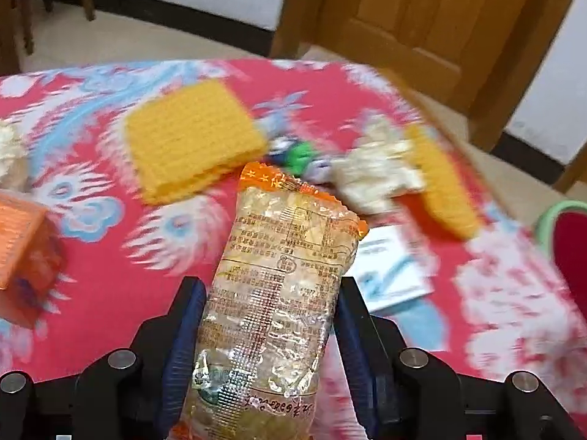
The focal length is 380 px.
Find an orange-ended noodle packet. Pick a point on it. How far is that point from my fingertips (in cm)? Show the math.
Where the fingertips would meet: pixel (271, 287), depth ≈ 13.1 cm
Orange-ended noodle packet: pixel (292, 244), depth ≈ 12.2 cm
Ahead = object depth - fingertip depth = 12.2 - 13.1 = -0.9 cm
Right of the fingertips ≈ 0.7 cm
Down from the fingertips ≈ -1.7 cm
Distance = √(ahead² + right² + down²) = √((-0.9)² + 0.7² + (-1.7)²) = 2.0 cm
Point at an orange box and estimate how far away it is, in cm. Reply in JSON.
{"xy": [3, 252], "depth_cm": 13.4}
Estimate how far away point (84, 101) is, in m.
0.279
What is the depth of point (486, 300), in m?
0.218
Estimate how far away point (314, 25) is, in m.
1.529
